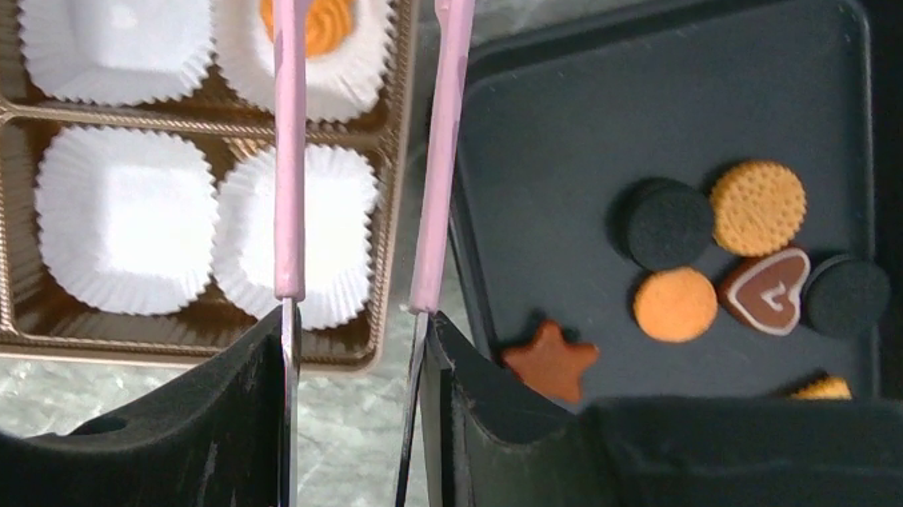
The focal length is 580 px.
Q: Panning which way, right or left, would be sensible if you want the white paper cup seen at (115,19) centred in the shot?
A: left
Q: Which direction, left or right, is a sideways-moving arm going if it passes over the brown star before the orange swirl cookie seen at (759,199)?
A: right
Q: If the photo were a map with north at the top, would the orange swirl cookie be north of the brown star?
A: yes
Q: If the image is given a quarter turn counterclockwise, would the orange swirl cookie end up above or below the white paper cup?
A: above
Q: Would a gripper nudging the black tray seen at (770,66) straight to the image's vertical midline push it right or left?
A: left
